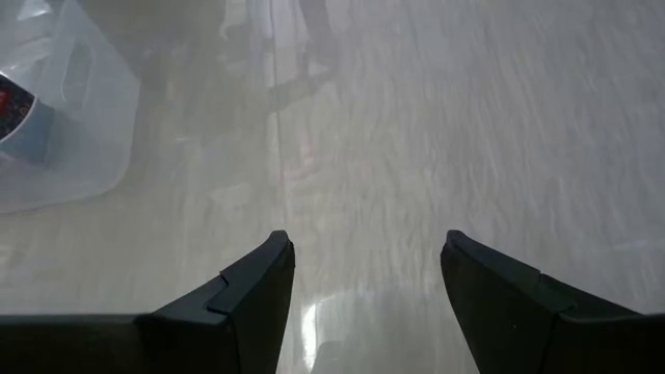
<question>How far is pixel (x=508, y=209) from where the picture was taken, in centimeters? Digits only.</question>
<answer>20.1</answer>
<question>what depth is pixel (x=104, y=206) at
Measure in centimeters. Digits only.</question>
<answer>25.4</answer>
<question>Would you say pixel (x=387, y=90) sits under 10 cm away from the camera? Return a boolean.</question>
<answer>False</answer>
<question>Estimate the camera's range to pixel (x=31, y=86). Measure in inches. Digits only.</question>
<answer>12.8</answer>
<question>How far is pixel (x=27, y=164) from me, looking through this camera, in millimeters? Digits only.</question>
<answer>277</answer>
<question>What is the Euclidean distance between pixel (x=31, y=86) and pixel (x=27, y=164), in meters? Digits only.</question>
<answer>0.100</answer>
